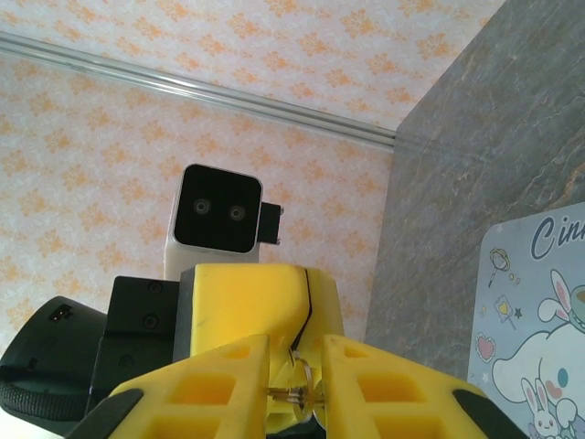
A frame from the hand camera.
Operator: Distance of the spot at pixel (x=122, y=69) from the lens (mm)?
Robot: Around 780 millimeters
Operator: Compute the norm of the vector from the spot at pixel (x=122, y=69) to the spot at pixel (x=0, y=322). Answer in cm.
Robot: Around 56.3 centimeters
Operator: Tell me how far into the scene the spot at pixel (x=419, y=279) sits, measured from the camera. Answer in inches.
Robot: Around 19.7 inches
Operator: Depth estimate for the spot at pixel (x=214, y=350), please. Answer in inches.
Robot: Around 3.1 inches
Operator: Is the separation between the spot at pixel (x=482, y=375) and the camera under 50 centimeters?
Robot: Yep
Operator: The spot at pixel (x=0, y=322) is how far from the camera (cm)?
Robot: Around 67.1 centimeters
